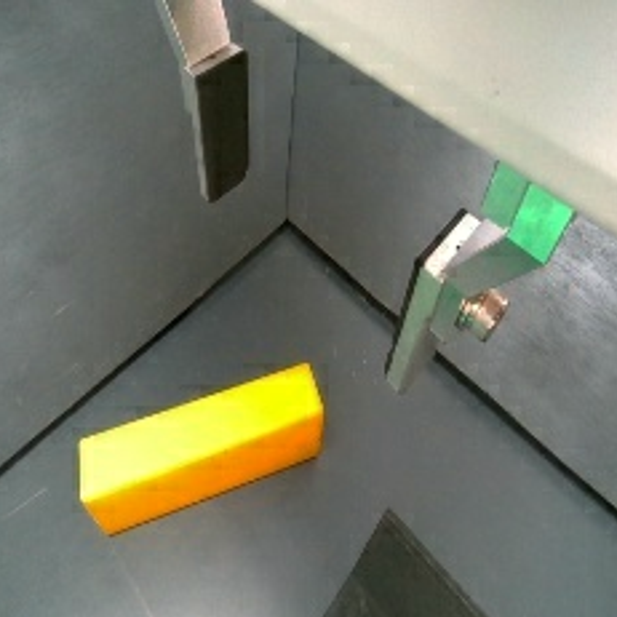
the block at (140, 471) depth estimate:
24.8 centimeters
